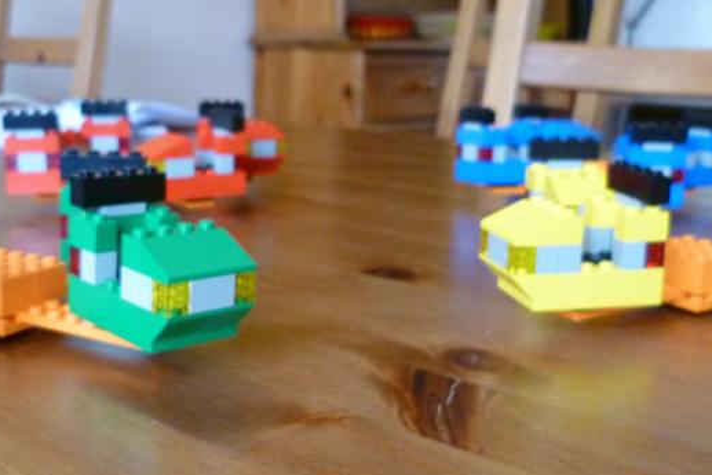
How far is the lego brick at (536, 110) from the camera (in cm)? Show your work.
Edge pixels: (513, 112), (553, 112)
True size ~ 2.8 cm
Size in pixels = 553 - 513 = 40 px
Focal length ~ 950 px
Depth = focal length * true size / size in pixels = 950 * 2.8 / 40 = 66.5 cm
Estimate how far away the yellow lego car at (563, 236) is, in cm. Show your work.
Edge pixels: (480, 236), (669, 236)
True size ~ 6.8 cm
Size in pixels = 669 - 480 = 189 px
Depth = focal length * true size / size in pixels = 950 * 6.8 / 189 = 34.2 cm
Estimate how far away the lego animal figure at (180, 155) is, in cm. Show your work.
Edge pixels: (3, 152), (283, 154)
True size ~ 17.3 cm
Size in pixels = sqrt((283 - 3)**2 + (154 - 152)**2) = 280 px
Depth = focal length * true size / size in pixels = 950 * 17.3 / 280 = 58.7 cm
